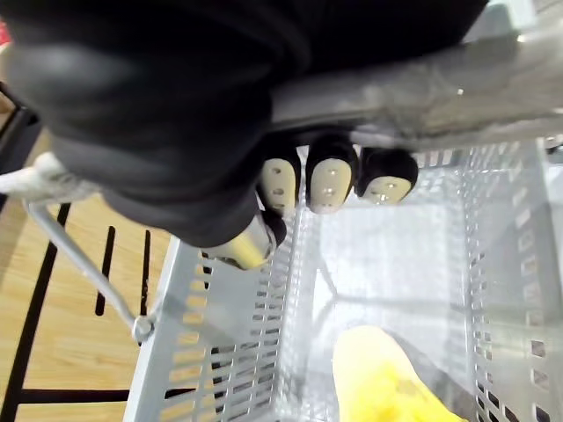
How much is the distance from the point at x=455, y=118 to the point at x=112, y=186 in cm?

9.0

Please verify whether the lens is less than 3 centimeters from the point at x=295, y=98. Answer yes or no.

no

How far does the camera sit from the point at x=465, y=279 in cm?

27.0

